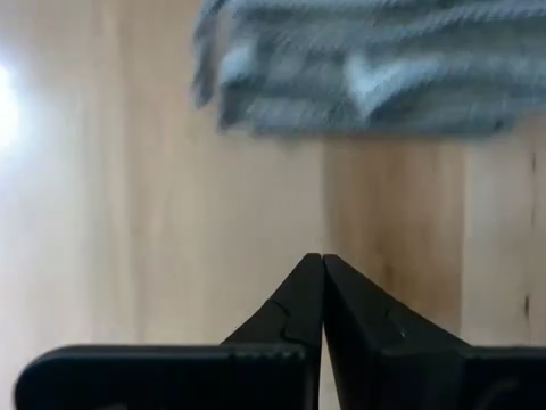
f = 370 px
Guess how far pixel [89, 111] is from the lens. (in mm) 142
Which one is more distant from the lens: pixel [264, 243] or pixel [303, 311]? pixel [264, 243]
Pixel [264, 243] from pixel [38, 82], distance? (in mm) 108
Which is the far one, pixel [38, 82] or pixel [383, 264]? pixel [38, 82]
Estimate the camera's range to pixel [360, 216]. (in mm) 120
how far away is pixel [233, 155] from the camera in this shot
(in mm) 130
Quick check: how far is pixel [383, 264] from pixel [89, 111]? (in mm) 121
